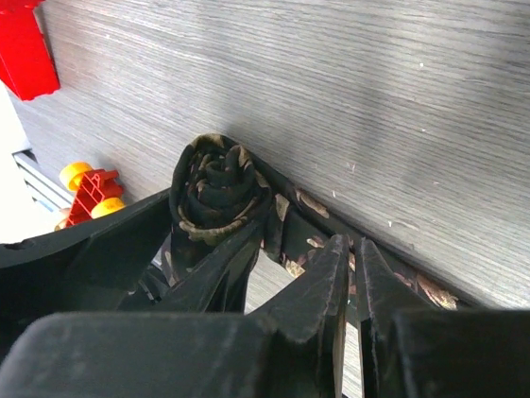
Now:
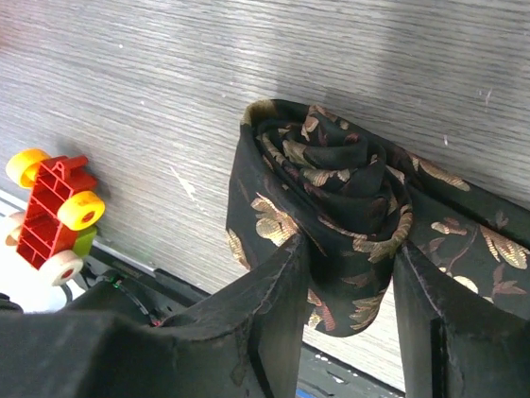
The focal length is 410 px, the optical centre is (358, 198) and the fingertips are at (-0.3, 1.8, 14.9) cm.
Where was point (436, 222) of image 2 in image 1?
[309, 239]
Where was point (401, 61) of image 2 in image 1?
[303, 138]
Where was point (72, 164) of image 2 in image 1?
[106, 176]
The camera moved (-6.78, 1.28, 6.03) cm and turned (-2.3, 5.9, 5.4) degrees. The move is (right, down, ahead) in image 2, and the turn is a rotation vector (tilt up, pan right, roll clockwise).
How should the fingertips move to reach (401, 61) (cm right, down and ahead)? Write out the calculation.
In image 1: (303, 138)
Lens distortion: small
Without the rotation = (303, 138) rotated by (2.3, -5.9, -5.4) degrees = (252, 127)
Disparity in x = 252 - 401 = -149 px
Pixels from centre = 252 - 358 = -106 px
Depth = (focal length · move right - pixels from centre · move ahead) / disparity = (410 · (-6.78) - (-106) · 6.03) / (-149) = (-2779.8 - (-639.18)) / (-149) = -2140.62 / (-149) = 14.4 cm
Right of the camera = (x - centre x) · depth / focal length = (401 - 358) · 14.4 / 410 = 1.5 cm
Down from the camera = (y - centre y) · depth / focal length = (61 - 198) · 14.4 / 410 = -4.8 cm
Offset = (right, down, depth) - fingertips = (1.5, -4.8, 14.4) - (-0.3, 1.8, 14.9) = (1.8, -6.6, -0.5) cm
Between the fingers? no
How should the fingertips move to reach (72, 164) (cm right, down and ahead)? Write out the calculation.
In image 1: (106, 176)
Lens distortion: small
Without the rotation = (106, 176) rotated by (2.3, -5.9, -5.4) degrees = (41, 185)
Disparity in x = 41 - 72 = -31 px
Pixels from centre = 41 - 358 = -317 px
Depth = (focal length · move right - pixels from centre · move ahead) / disparity = (410 · (-6.78) - (-317) · 6.03) / (-31) = (-2779.8 - (-1911.51)) / (-31) = -868.29 / (-31) = 28.0 cm
Right of the camera ≈ -19.8 cm
Down from the camera ≈ -2.3 cm
Offset = (right, down, depth) - fingertips = (-19.8, -2.3, 28.0) - (-0.3, 1.8, 14.9) = (-19.5, -4.1, 13.1) cm
Between the fingers? no
